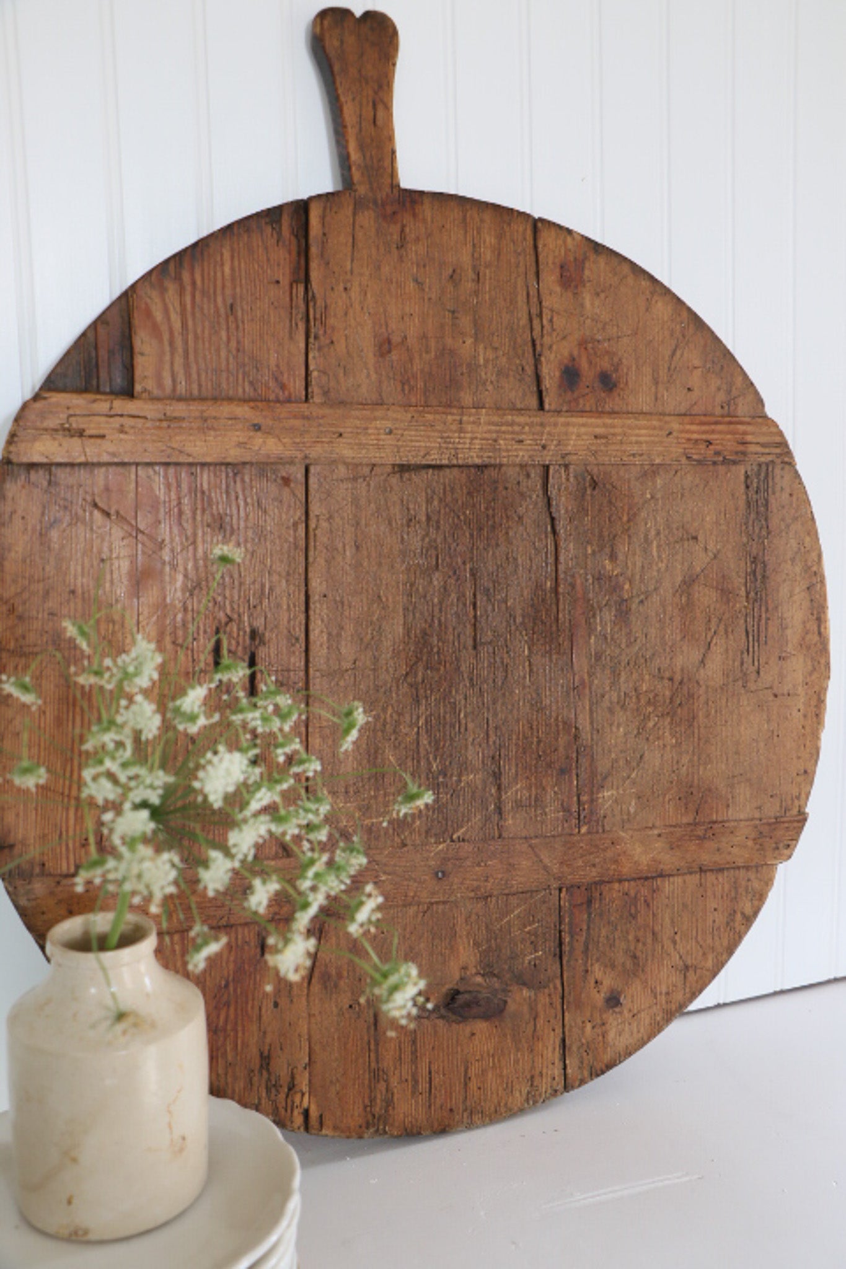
### Give the depth of the notched handle top relative to the camera. Measure in centimetres. Just the number.
102.8

### What is the depth value of the surface at 194,351 (centimetres)? Just the number.
98.9

### Could you estimate how far the surface at 263,608 is from the camera (centimetres)? Just the number.
100.9

### Depth estimate for the surface at 22,878, please. Measure in centimetres. Just the number.
95.7

### At what distance from the camera does the surface at 497,942 appear (centimetres)? Just the number.
106.3

### What's the straight distance from the notched handle top at 361,94 over to the surface at 263,608 (centimetres)? Just the number.
32.0

### distance the surface at 22,878 and the surface at 497,942
Measure in centimetres. Just the number.
29.9

